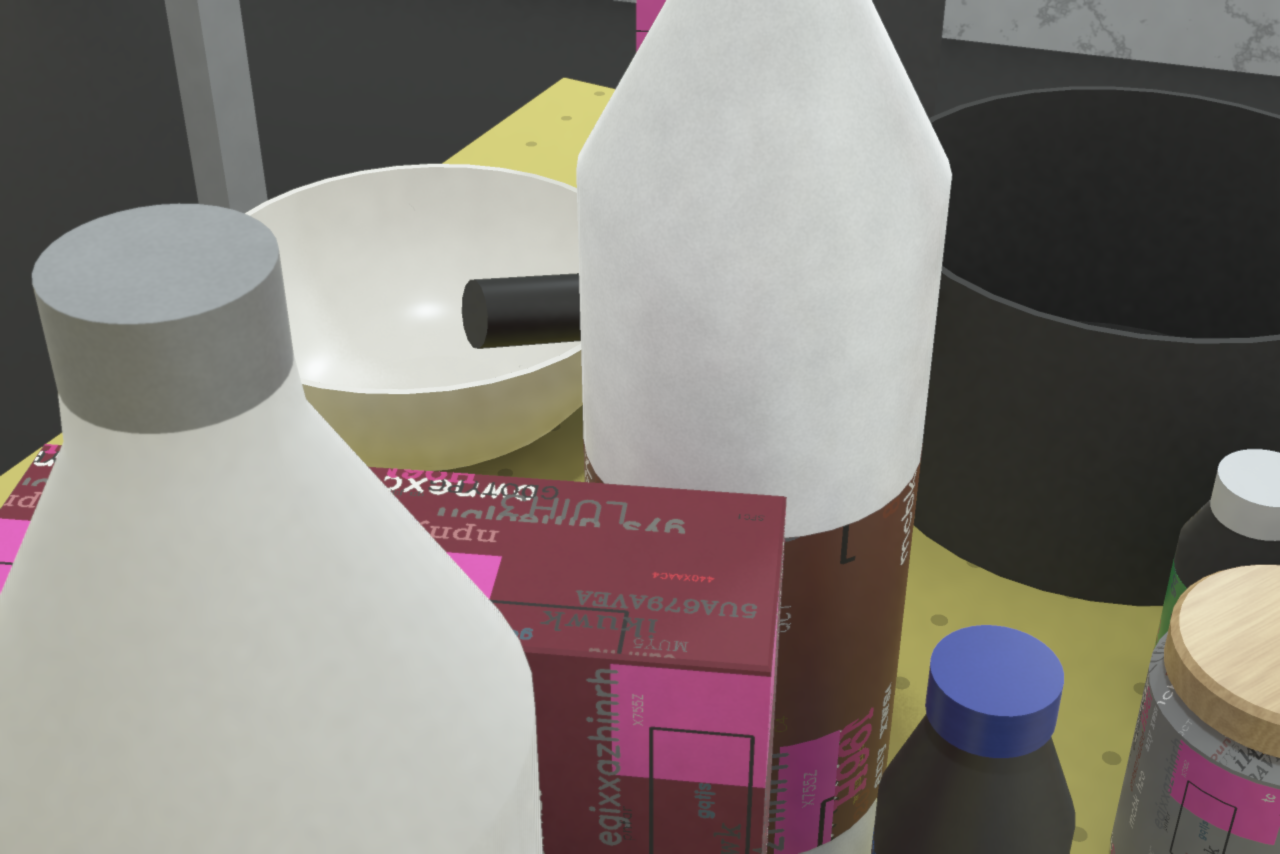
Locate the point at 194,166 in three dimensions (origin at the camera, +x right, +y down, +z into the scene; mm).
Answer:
(-470, -275, 1838)

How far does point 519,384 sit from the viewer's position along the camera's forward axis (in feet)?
2.083

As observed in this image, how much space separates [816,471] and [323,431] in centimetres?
19.3

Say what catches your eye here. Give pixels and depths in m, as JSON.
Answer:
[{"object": "bowl", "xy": [403, 308], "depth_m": 0.775}]

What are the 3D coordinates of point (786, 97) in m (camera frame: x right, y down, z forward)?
(0.031, -0.070, 0.371)

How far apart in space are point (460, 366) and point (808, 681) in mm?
343

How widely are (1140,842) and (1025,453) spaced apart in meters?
0.154

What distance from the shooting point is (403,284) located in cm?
77.6

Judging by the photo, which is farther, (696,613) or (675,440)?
(675,440)

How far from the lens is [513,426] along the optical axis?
25.68 inches

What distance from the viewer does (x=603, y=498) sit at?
14.55 inches

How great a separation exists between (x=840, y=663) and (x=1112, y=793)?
0.157 m

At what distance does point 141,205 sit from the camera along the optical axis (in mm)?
2692

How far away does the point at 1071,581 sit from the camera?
633 millimetres

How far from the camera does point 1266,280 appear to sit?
2.405ft

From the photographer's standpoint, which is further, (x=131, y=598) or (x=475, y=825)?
(x=475, y=825)

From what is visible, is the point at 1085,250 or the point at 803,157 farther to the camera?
the point at 1085,250

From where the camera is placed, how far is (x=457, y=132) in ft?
9.508
